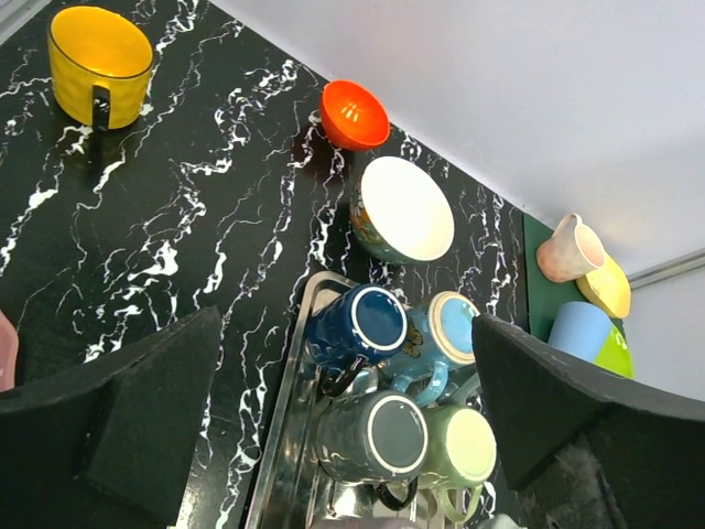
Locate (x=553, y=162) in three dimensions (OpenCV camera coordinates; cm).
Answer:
(35.9, -19.1, 76.8)

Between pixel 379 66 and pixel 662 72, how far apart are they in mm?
406

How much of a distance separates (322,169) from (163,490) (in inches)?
21.51

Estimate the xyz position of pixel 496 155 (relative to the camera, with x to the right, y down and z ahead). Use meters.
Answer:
(0.259, -0.205, 0.779)

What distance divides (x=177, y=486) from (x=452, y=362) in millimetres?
375

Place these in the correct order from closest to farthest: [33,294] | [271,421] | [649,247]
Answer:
[33,294], [271,421], [649,247]

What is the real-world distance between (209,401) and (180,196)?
227 mm

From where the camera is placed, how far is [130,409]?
8.7 cm

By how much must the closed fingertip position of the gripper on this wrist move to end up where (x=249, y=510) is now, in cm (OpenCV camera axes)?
(-9.3, 20.1, 23.8)

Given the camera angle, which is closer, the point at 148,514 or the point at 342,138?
the point at 148,514

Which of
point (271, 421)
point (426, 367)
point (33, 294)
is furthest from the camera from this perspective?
point (426, 367)

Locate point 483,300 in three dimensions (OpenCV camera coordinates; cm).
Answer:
(20.7, 5.1, 68.9)

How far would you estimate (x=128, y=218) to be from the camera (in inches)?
17.31

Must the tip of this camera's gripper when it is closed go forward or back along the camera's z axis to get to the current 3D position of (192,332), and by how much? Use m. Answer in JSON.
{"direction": "back", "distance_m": 0.029}

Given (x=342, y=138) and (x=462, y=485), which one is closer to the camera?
(x=462, y=485)

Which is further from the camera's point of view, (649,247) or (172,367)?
(649,247)

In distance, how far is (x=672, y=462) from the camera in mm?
59

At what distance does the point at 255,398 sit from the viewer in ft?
1.436

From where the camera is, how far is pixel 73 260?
0.397 meters

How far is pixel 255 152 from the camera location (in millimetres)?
560

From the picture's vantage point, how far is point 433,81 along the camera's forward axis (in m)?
0.678

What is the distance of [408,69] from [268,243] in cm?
37.0

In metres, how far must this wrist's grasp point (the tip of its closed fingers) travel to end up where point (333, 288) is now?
0.390

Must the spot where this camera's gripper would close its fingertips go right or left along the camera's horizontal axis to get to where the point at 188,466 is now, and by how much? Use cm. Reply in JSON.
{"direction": "left", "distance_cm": 4.5}

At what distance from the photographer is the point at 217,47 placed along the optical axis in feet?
1.961

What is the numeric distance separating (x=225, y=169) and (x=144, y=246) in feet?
0.471

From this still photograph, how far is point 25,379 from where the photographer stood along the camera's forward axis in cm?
34.5
